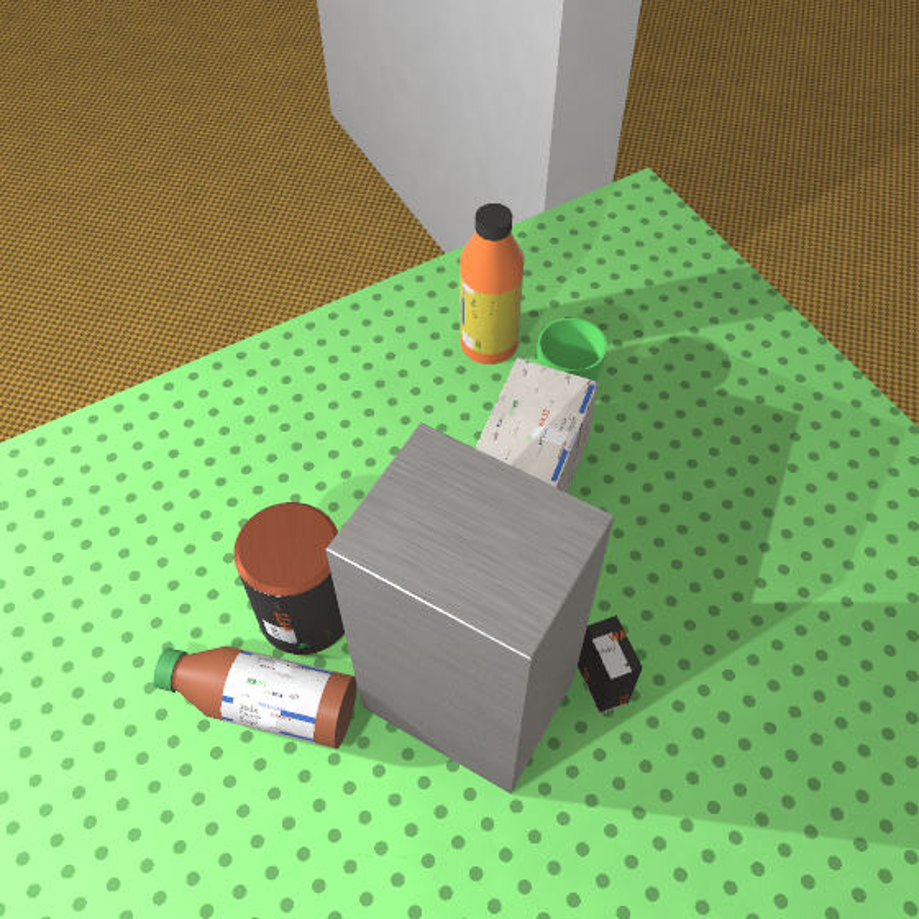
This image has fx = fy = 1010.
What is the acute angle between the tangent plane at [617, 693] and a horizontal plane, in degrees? 90
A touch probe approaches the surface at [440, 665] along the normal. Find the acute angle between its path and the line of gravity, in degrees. 90
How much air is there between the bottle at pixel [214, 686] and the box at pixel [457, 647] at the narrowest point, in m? 0.005
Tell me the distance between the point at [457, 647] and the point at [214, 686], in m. 0.237
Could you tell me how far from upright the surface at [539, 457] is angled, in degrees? 90
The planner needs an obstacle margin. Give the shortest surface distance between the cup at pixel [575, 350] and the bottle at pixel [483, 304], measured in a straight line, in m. 0.028
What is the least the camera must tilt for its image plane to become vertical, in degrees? 56
